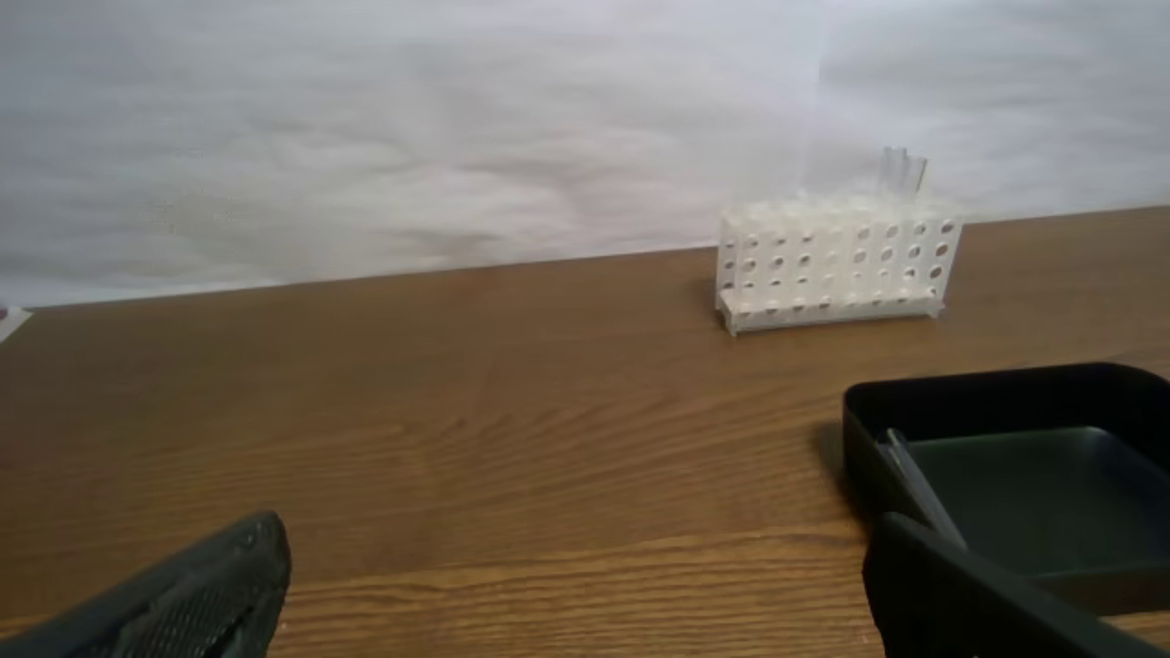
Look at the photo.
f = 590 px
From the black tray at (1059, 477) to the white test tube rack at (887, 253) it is 19.6 centimetres.
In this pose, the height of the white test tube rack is 9.1 centimetres.
